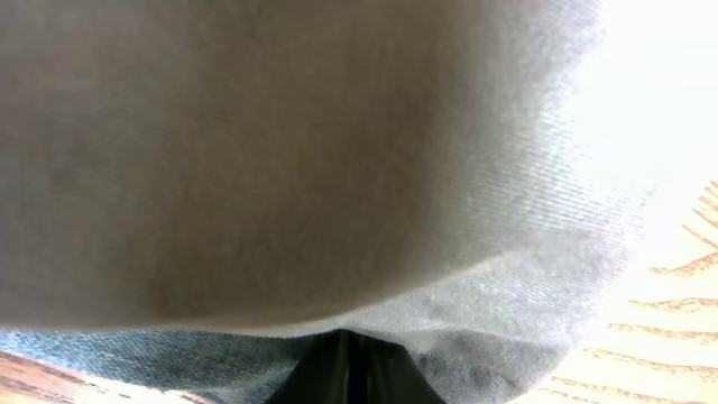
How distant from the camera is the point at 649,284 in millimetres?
120

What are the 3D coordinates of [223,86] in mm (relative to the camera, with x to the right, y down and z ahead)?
(-29, -25, 78)

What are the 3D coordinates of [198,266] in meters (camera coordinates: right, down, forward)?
(-0.035, 0.014, 0.079)

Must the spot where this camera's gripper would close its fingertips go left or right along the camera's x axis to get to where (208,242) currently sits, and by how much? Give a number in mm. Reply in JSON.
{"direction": "left", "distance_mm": 32}

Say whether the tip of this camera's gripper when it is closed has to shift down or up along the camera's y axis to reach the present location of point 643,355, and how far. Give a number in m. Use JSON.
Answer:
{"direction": "down", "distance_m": 0.019}

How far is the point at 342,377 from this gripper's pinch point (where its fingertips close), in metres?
0.027

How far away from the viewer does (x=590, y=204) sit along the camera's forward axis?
0.275ft

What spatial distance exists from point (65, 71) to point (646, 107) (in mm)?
124

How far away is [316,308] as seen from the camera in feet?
0.256

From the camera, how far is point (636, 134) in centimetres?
8.2

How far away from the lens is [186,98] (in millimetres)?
78

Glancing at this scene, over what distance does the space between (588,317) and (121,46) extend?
128 mm

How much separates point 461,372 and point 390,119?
6.5 centimetres

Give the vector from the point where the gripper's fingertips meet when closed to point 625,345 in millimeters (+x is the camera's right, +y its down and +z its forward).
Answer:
(91, 14, 27)

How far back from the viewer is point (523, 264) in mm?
84

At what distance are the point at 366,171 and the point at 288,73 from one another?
27mm

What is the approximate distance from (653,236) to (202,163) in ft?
0.370

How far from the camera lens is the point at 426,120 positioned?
77 mm

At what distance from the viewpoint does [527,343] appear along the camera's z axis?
0.093 meters

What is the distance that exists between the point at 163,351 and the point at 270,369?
26 millimetres

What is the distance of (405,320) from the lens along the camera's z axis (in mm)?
82

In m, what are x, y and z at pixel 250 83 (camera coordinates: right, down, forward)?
(-0.023, -0.026, 0.078)
